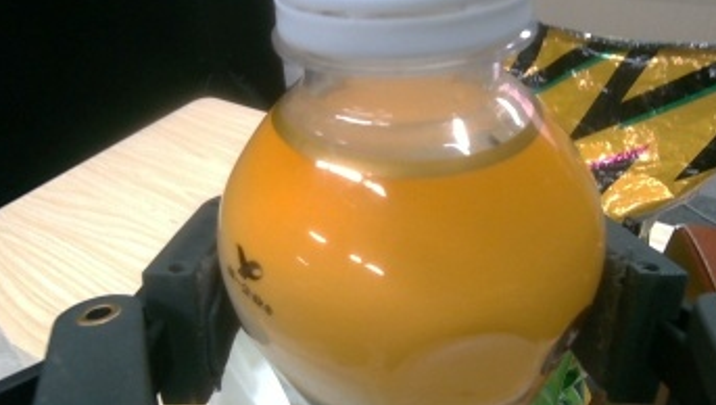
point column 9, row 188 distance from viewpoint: 1.11 m
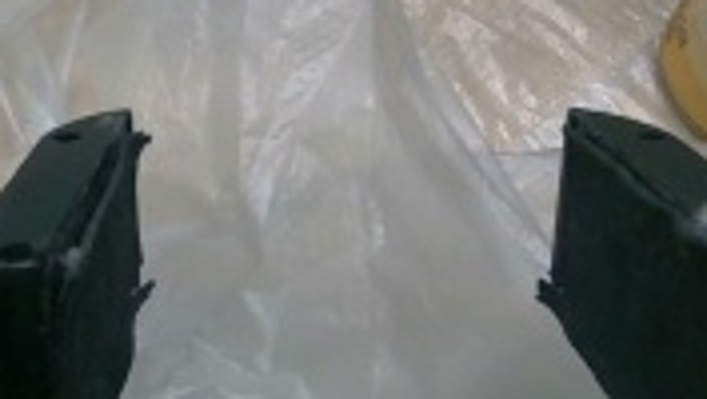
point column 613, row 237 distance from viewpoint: 0.09 m
